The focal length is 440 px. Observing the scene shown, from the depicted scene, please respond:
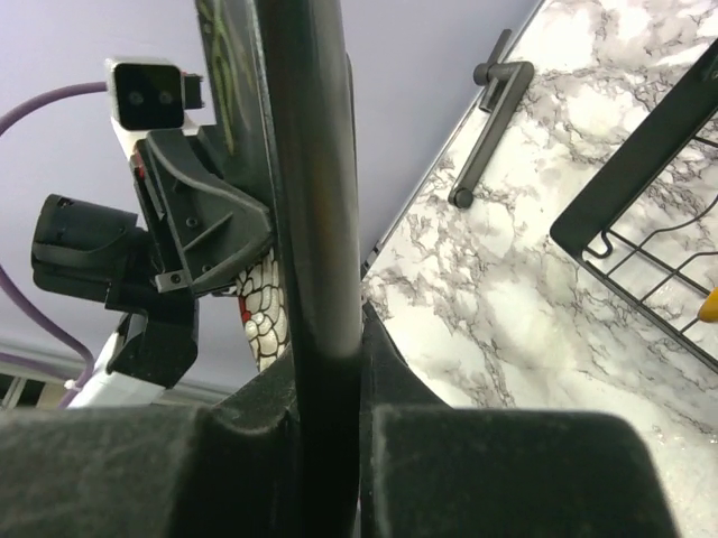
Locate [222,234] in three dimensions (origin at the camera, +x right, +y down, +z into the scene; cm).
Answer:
(-7.6, -2.0, 24.2)

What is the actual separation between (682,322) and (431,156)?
0.461 m

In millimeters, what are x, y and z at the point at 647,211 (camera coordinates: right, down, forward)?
(242, -51, 369)

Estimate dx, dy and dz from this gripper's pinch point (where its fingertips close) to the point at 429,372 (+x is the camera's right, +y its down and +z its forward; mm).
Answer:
(84, 98, 364)

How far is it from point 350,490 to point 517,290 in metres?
0.392

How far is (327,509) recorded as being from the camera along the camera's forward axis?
0.302 feet

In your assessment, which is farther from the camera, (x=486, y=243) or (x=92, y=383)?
(x=486, y=243)

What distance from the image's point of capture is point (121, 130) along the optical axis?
0.283 metres

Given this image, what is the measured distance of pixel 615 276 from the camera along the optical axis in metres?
0.372

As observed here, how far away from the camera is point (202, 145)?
0.876 ft

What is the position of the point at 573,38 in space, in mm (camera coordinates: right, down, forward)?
(249, -273, 511)

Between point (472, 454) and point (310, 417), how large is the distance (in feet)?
0.199

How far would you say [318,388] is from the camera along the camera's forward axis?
87mm

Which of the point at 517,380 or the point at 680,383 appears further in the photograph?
the point at 517,380

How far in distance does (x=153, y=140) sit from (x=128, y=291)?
4.99 inches

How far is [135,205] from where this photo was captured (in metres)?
0.618

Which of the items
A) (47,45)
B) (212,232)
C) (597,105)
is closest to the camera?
(212,232)

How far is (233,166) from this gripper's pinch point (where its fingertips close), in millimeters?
123

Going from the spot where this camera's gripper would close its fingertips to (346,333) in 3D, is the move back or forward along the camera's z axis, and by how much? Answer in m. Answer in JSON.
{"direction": "back", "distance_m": 0.063}

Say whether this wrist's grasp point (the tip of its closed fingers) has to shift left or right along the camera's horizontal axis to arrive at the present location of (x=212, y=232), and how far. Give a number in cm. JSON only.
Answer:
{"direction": "left", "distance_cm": 7.7}

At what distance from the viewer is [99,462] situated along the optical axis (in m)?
0.032

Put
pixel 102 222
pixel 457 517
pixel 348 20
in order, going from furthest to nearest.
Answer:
1. pixel 348 20
2. pixel 102 222
3. pixel 457 517

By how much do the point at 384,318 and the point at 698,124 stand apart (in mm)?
407

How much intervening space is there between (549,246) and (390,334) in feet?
0.793

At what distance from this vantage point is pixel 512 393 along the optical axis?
1.358 ft

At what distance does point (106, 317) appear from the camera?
70.5 cm
